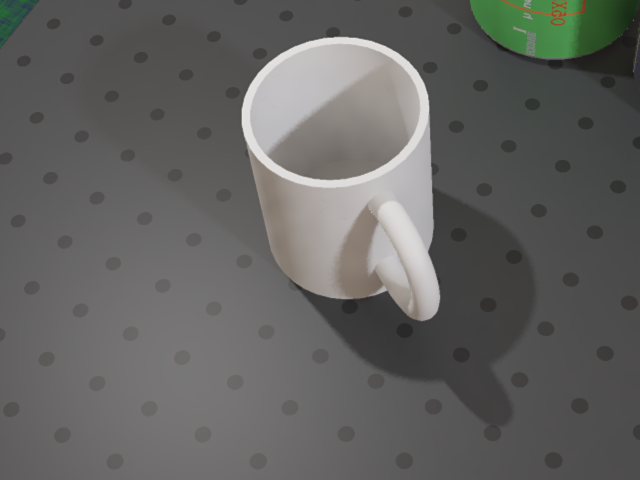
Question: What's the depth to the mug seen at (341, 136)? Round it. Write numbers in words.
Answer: fifty-five centimetres

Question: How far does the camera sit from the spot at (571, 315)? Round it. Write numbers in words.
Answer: fifty-two centimetres

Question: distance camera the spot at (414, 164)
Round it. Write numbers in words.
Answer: forty-eight centimetres

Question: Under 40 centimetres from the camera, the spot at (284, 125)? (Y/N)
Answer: N

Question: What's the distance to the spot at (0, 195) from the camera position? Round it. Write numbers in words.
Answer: fifty-eight centimetres

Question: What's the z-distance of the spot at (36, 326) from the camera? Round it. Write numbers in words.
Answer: fifty-four centimetres

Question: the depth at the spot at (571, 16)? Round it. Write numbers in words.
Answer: fifty-six centimetres

